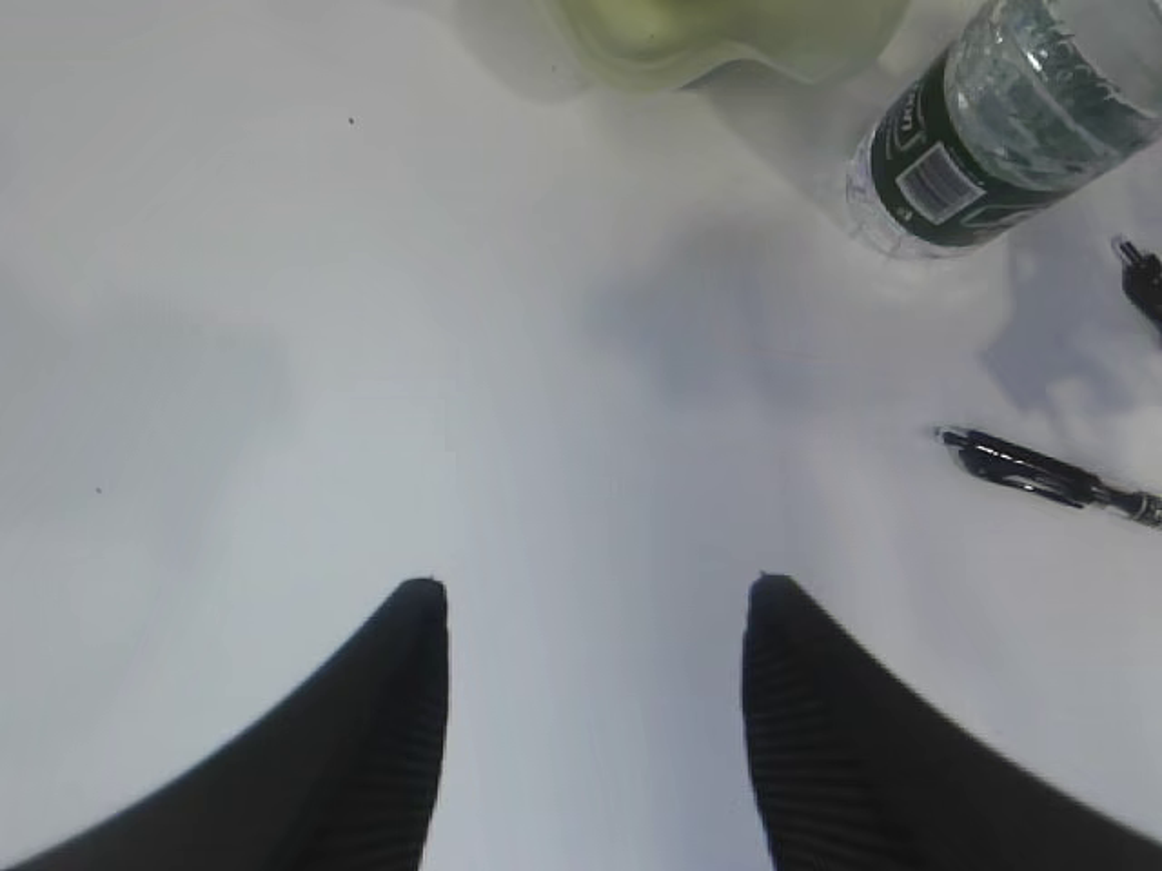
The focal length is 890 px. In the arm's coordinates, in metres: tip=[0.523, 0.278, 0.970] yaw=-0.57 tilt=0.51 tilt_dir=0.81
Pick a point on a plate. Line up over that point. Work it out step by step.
Plate: at (728, 35)
Where the gripper would land: (529, 568)
Error right in the image ~ 0.068 m
Error up in the image ~ 0.193 m
Image right, in the arm's axes = (cos(yaw), sin(yaw)) = (cos(-0.57), sin(-0.57)) = (0.842, -0.540)
Image up, in the arm's axes = (-sin(yaw), cos(yaw)) = (0.540, 0.842)
Move = error right * image right + error up * image up = 0.068 * (0.842, -0.540) + 0.193 * (0.540, 0.842) = (0.161, 0.126) m
Target = tip + move = (0.523, 0.278) + (0.161, 0.126) = (0.684, 0.404) m
Length of the move = sqrt(0.161**2 + 0.126**2) = 0.204 m
Lined up before moving (within 0.02 m)? 0.204 >= 0.02, so no
